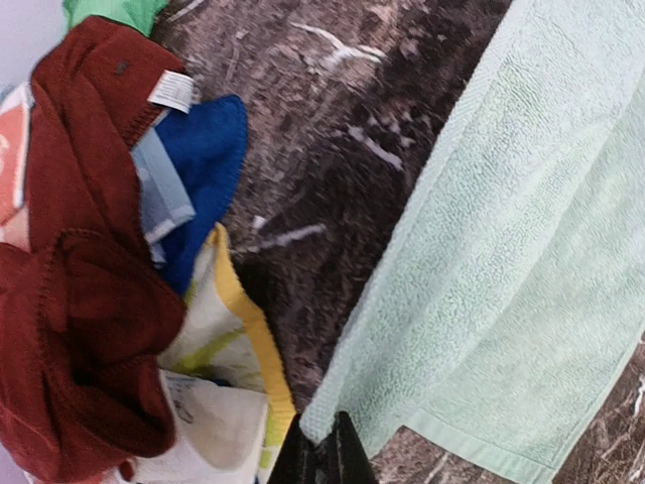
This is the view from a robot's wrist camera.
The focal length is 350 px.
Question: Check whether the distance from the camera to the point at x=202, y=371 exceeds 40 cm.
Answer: no

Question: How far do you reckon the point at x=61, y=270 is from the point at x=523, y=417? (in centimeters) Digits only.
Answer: 27.0

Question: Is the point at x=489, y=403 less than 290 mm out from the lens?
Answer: yes

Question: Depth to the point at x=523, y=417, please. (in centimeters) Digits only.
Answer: 15.7

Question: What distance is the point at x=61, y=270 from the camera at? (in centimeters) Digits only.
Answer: 15.1

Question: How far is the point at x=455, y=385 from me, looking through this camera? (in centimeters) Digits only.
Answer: 16.9

